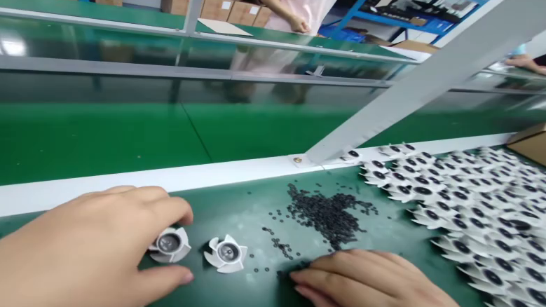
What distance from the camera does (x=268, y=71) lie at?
57.09 inches

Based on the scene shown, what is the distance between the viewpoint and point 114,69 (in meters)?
0.530

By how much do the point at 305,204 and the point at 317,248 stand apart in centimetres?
6.2

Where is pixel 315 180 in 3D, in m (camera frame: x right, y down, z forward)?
(0.053, 0.048, 0.341)

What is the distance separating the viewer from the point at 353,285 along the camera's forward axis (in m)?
0.185

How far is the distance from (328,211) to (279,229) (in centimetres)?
7.7

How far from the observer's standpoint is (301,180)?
0.327 metres

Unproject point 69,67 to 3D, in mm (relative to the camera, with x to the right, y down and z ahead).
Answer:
(-601, -355, 489)

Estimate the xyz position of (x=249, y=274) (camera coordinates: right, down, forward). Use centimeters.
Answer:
(-2.1, 14.1, 20.2)

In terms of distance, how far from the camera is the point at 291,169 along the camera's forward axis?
13.02 inches

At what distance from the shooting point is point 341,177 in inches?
14.72

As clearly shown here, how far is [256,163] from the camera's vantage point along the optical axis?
314 mm

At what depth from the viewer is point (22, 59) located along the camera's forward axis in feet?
1.413

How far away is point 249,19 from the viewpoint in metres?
2.109
